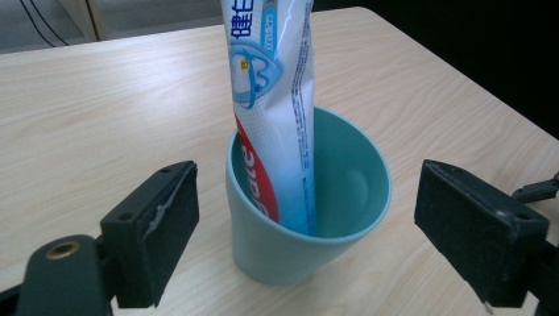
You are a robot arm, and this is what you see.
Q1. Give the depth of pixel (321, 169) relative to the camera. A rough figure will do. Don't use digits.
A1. Two hundred four millimetres.

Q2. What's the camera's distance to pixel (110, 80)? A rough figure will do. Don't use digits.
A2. Two hundred eighty-seven millimetres.

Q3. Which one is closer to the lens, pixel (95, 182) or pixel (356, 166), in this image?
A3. Pixel (356, 166).

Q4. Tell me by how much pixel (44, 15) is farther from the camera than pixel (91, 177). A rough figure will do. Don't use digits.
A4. One thousand sixty-four millimetres.

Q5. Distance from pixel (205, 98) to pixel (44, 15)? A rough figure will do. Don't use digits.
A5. One thousand five hundred ten millimetres.

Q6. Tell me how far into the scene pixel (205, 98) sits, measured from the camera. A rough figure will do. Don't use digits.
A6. Three hundred three millimetres.

